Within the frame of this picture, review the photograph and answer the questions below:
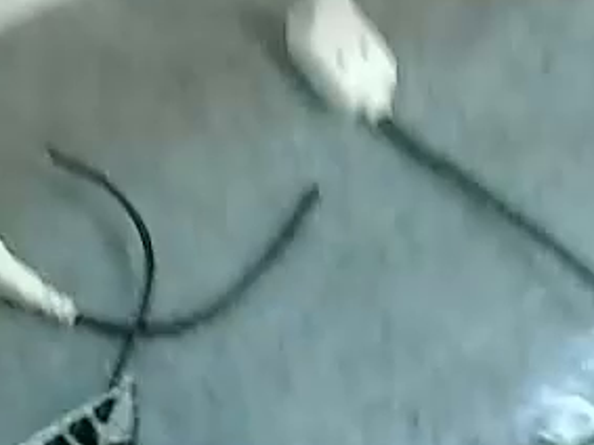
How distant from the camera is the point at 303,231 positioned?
1.257ft

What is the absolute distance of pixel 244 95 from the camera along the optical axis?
0.412 m

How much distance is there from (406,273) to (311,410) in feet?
0.219

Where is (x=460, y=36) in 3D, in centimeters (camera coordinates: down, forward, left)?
(-8.0, 43.0, -7.0)

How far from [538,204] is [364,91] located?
0.278 feet

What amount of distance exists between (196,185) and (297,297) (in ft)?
0.210

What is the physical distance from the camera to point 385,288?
374 mm

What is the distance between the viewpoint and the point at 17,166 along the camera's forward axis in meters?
0.392

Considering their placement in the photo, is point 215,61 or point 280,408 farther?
point 215,61

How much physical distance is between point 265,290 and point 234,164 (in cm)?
5.8

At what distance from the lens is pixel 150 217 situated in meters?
0.384

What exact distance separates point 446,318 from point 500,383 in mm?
31

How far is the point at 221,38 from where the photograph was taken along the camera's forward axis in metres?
0.426

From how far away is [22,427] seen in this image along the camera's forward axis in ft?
1.127

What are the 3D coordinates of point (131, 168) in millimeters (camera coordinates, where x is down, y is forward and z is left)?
(-23, 394, 69)

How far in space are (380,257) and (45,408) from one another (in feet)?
0.470

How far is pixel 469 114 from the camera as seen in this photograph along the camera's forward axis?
41.2 cm

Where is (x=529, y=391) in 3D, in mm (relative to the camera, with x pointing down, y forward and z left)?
(62, 358, -85)

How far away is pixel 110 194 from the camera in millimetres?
388

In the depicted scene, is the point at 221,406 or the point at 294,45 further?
the point at 294,45
